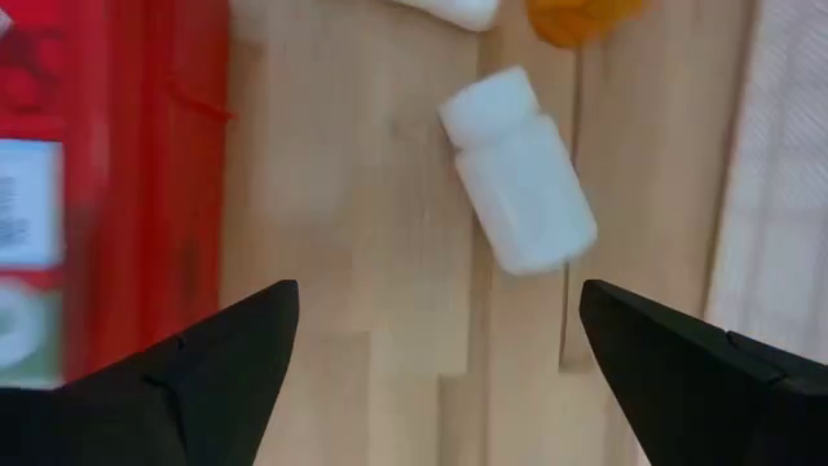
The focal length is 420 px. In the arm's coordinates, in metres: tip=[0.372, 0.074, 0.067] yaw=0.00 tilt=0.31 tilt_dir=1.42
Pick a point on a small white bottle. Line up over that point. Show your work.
Small white bottle: at (520, 171)
Spot straight below the gripper: (427, 265)
Error right in the picture ≈ 0.031 m
Error up in the picture ≈ 0.039 m
Picture right, in the arm's axes = (cos(yaw), sin(yaw)) = (cos(0.00), sin(0.00)) = (1.000, 0.000)
Picture up, in the arm's axes = (-sin(yaw), cos(yaw)) = (0.000, 1.000)
Move = error right × picture right + error up × picture up = 0.031 × (1.000, 0.000) + 0.039 × (0.000, 1.000) = (0.031, 0.039) m
Target = tip + move = (0.372, 0.074) + (0.031, 0.039) = (0.403, 0.113) m
Length of the move = √(0.031² + 0.039²) = 0.050 m
Already lined up (within 0.02 m)? 0.050 ≥ 0.02, so no
